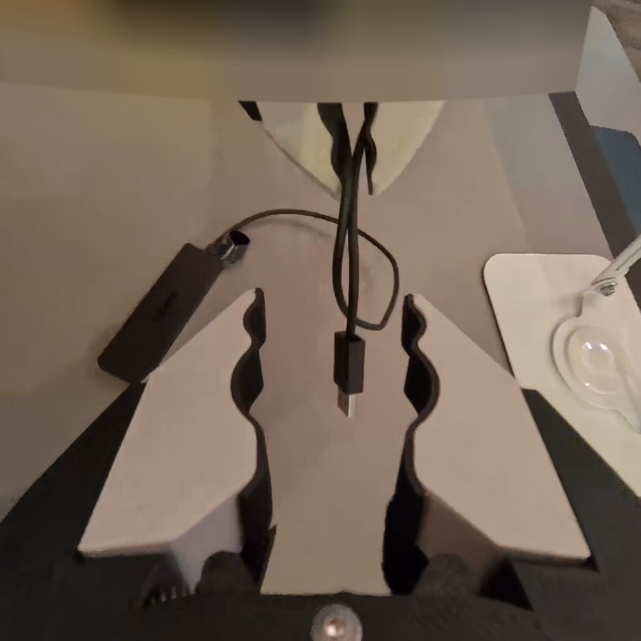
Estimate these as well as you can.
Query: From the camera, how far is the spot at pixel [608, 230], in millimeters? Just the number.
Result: 464
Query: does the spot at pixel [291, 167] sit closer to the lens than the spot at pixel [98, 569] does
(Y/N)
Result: N
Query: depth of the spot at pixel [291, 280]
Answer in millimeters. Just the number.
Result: 346
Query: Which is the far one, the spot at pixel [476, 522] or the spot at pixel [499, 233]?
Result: spot at pixel [499, 233]
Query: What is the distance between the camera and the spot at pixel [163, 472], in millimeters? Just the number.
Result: 73
